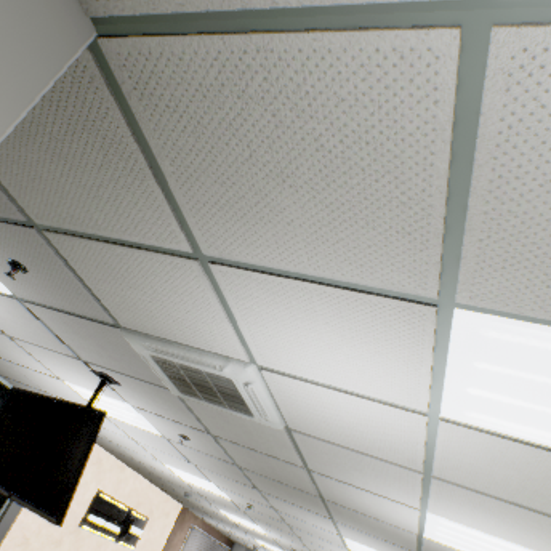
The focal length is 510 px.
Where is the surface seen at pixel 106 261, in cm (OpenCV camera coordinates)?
(-87, -6, 258)

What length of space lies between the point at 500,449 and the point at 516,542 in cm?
177

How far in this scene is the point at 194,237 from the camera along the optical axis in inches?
82.8

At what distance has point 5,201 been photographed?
246 centimetres

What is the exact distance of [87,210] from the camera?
7.31 ft

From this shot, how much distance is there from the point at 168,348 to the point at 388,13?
2.48 meters

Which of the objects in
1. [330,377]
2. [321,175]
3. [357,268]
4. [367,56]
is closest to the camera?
[367,56]

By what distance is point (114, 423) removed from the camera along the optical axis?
672 cm

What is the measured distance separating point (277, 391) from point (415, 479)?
4.04 feet

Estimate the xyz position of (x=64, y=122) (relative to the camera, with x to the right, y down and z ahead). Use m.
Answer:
(-0.74, -0.53, 1.78)

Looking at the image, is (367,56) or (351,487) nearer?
(367,56)

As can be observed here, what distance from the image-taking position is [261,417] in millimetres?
3551

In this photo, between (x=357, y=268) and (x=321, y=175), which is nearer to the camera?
(x=321, y=175)

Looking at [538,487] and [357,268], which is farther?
[538,487]

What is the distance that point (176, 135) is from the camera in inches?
64.0

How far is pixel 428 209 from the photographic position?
149 centimetres

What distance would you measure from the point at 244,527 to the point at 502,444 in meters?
10.3

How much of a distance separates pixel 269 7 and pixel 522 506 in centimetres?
322

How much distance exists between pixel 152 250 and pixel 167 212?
37cm

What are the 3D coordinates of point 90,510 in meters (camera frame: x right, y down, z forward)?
(-3.66, 4.63, 9.56)

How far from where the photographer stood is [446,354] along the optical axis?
2103 millimetres

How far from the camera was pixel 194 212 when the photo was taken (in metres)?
1.93

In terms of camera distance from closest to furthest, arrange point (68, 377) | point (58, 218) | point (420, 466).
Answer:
point (58, 218) < point (420, 466) < point (68, 377)
